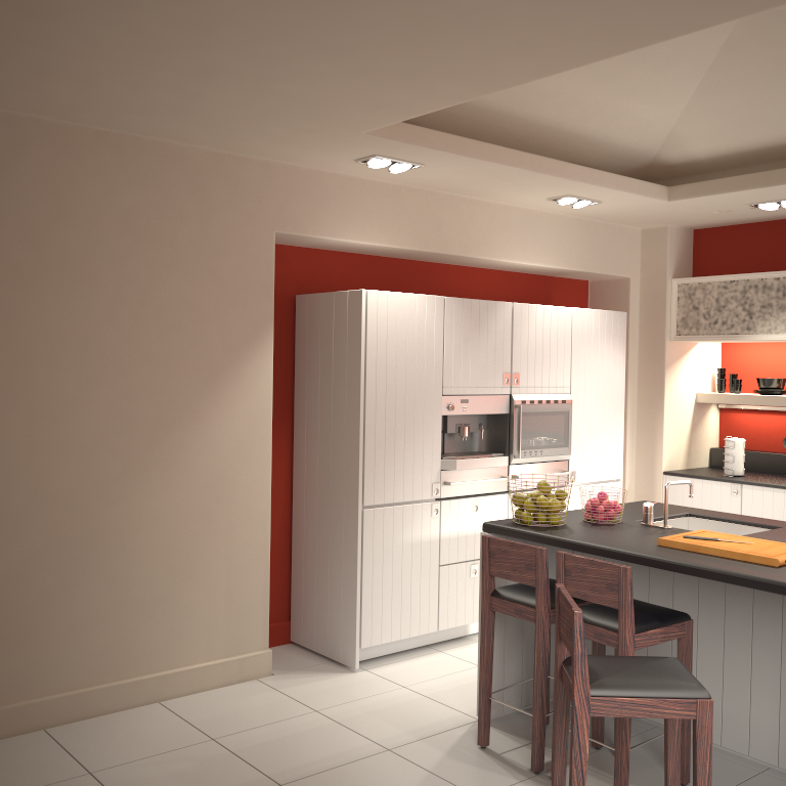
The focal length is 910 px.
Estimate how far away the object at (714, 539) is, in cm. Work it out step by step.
Edges: (683, 536), (753, 542)
Real size ≈ 31.9 cm
Size in pixels = √((753 − 683)² + (542 − 536)²) = 70 px
Distance = focal length × real size ÷ size in pixels = 910 × 31.9 ÷ 70 = 414.7 cm
